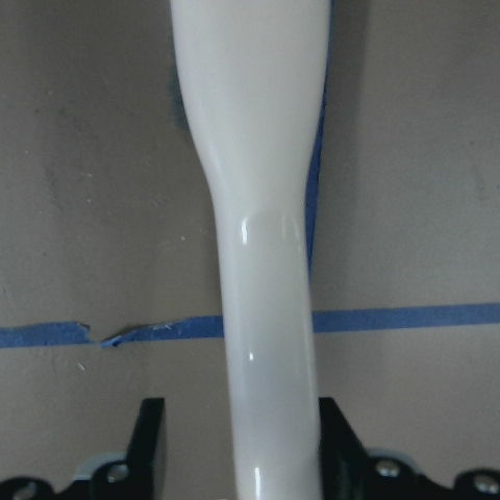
Query: How far does the white brush handle @ (252, 56) sit from the gripper fingertips? (in mm)
Result: 115
